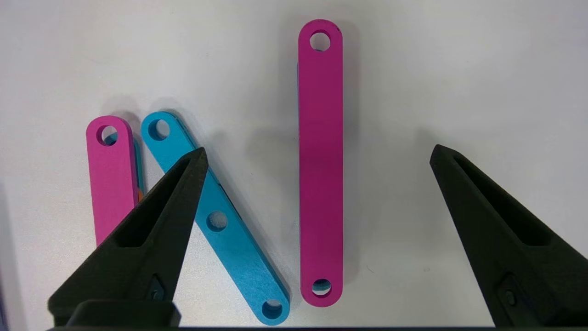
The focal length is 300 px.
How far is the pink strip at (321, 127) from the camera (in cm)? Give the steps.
Real span ≈ 13.0 cm
Edge pixels: (320, 19), (323, 306)
Apparent span = √((323 - 320)² + (306 - 19)²) = 287 px
Depth = focal length · real span / apparent span = 300 · 13.0 / 287 = 13.6 cm
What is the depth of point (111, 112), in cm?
14.6
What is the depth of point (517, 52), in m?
0.14
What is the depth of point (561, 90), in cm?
14.7
